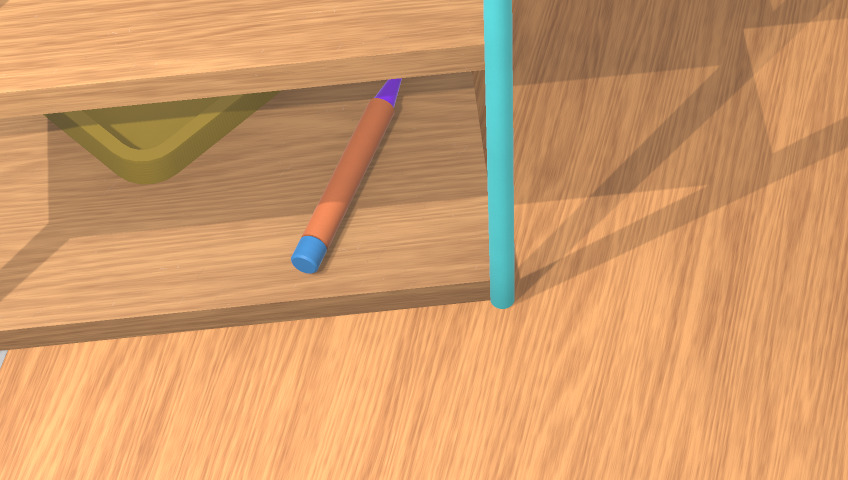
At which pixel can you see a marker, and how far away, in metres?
(346, 179), 1.159 metres

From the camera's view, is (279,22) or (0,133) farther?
(0,133)

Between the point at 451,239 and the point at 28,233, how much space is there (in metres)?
0.205

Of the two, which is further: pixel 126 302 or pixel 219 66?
pixel 126 302

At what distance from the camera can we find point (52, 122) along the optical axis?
1203 mm

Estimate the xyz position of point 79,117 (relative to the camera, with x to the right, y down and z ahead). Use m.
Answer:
(-0.169, -0.060, 1.180)

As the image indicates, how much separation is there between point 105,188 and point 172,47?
0.190 m

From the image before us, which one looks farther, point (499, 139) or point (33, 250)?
point (33, 250)

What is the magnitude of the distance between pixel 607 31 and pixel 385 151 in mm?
145

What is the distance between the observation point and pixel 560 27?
124.9cm

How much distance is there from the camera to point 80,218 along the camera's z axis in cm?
116.7

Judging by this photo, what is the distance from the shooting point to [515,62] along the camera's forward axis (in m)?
1.237

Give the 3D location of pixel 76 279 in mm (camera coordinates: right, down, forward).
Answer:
(-165, 19, 1146)

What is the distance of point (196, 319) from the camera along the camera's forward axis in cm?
113.9

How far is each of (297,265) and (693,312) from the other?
0.189m

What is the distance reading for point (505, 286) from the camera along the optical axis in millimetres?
1133

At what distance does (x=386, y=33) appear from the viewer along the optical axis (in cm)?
100.3

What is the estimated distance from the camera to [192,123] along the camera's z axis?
1176mm
